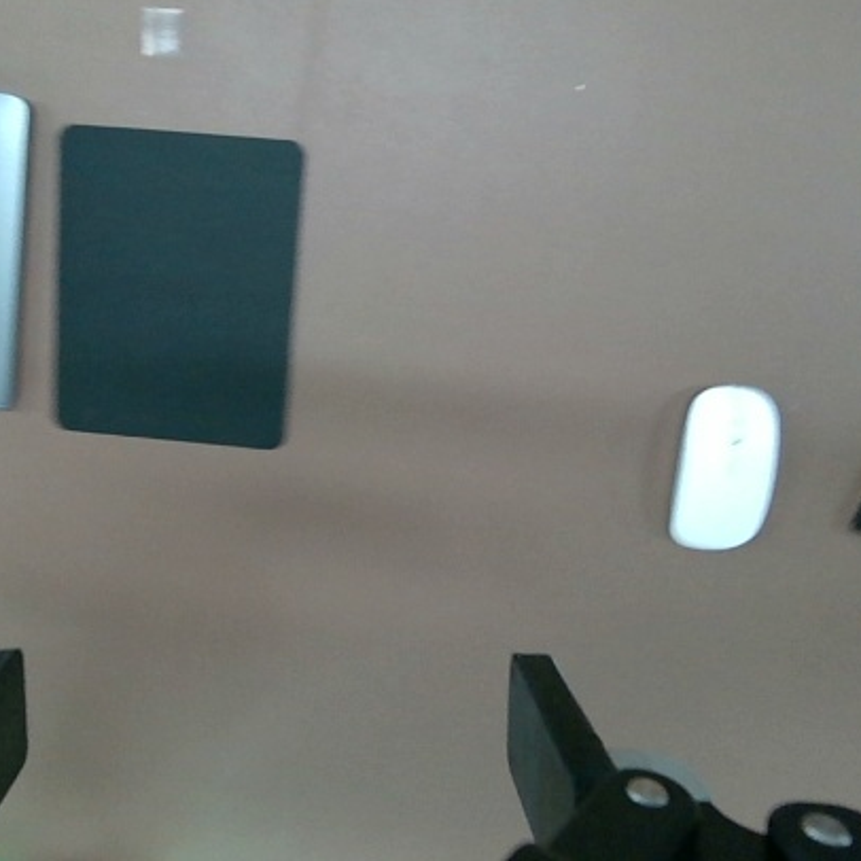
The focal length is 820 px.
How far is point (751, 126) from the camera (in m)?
0.512
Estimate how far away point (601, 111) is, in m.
0.516
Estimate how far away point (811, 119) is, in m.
0.510
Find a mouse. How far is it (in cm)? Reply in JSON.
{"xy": [730, 442], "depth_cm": 53.4}
